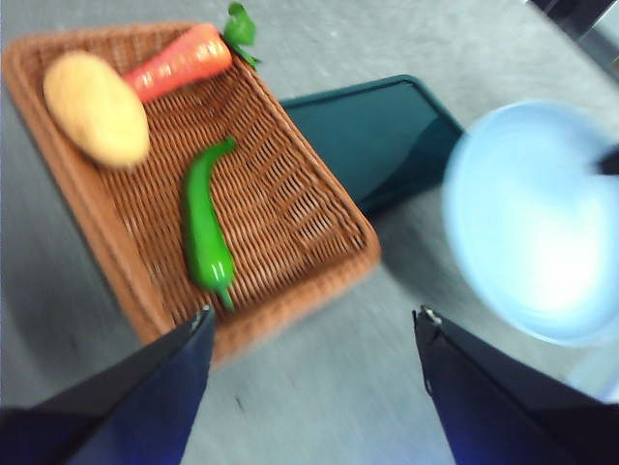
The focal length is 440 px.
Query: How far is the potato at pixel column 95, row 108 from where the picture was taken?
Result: 32.1 centimetres
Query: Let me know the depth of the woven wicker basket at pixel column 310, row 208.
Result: 38.8 centimetres
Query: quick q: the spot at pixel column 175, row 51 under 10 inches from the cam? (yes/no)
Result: No
